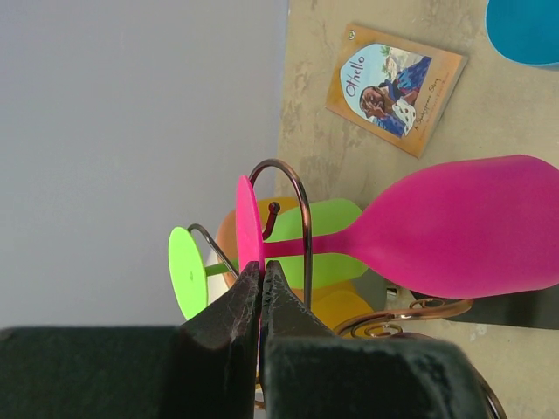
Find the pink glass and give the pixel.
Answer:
[463,229]

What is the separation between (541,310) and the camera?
0.349 m

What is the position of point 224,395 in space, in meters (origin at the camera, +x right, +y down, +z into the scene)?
(-0.010, 0.030, 0.056)

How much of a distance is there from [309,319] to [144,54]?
563 millimetres

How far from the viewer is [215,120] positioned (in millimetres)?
619

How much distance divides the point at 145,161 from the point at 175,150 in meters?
0.055

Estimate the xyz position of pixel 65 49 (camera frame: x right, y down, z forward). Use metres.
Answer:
(-0.303, -0.226, 0.464)

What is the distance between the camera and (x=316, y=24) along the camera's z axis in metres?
0.571

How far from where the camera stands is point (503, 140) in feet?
1.229

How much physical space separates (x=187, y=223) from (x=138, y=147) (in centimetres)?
16.2

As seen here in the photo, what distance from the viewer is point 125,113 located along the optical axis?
0.530 m

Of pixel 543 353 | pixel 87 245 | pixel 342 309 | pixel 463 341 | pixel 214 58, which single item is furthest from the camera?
pixel 214 58

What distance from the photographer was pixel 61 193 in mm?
507

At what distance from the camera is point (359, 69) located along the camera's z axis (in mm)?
505

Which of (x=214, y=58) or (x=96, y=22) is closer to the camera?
(x=96, y=22)

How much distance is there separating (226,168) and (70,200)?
268 mm

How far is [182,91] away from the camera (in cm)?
57.2

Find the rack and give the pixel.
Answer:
(303,205)

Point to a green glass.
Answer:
(185,271)

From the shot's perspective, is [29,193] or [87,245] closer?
[29,193]
